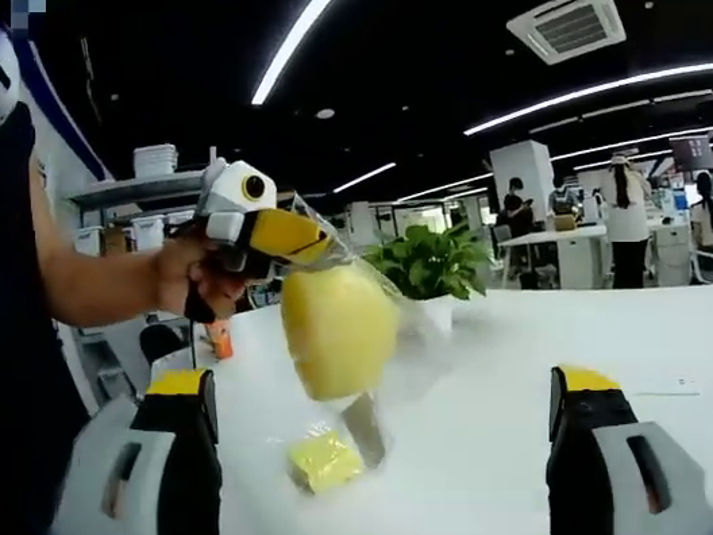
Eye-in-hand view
Operator: Not the pixel distance, the real one: how far is the smaller bright-yellow block @ x=323, y=460 from the potted green plant @ x=438, y=266? Give it in centimetres.
Robot: 52.7 cm
Operator: Not the pixel distance, the real one: how far is the round pale-yellow silicone block @ x=340, y=328 from the white table @ x=496, y=395? Give it in centimetres.
Robot: 43.9 cm
Operator: Not the pixel distance, the real one: how far is point x=372, y=314 from point x=592, y=153? Give it in centimetres.
Robot: 708.5 cm
Operator: Not the pixel distance, the real one: how far is point x=498, y=326 from point x=316, y=350? Give it in centimetres.
Robot: 74.3 cm
Operator: Not the pixel distance, the real one: how far is point x=530, y=183 from point x=178, y=360? Give it in centimetres.
Robot: 589.8 cm
Operator: Looking at this photo, what's the depth of the round pale-yellow silicone block @ x=340, y=328? Give it in centimetres.
Robot: 12.9 cm
Operator: Out of the potted green plant @ x=438, y=266 and the smaller bright-yellow block @ x=323, y=460, which one is the farther away?
Robot: the potted green plant
